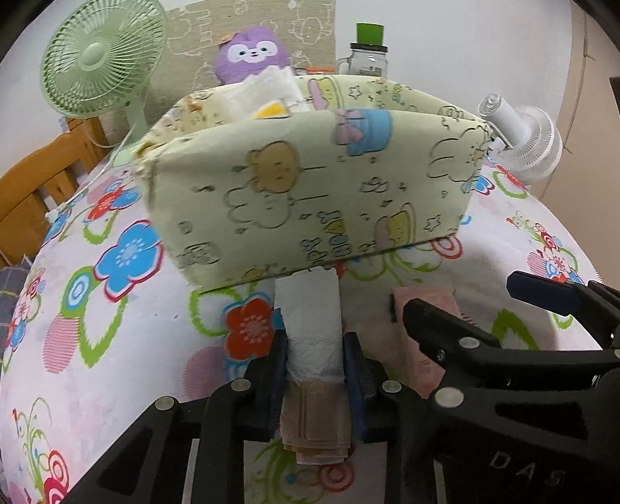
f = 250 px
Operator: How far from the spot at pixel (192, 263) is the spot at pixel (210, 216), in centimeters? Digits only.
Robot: 3
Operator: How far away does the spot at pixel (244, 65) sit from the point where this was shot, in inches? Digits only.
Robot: 13
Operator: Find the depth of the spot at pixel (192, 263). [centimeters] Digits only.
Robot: 12
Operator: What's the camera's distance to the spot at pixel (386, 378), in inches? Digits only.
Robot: 3
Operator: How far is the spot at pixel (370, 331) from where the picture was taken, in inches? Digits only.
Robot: 5
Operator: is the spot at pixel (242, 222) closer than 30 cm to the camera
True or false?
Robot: True.
